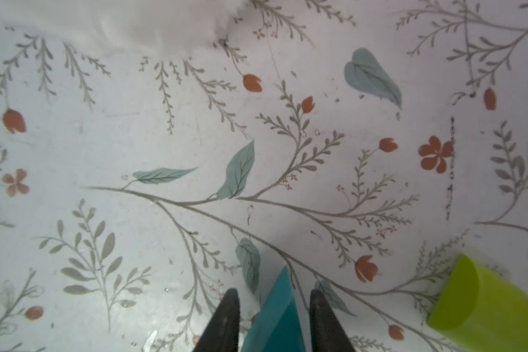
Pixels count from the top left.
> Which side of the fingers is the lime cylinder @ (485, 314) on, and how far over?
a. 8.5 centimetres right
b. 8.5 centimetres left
a
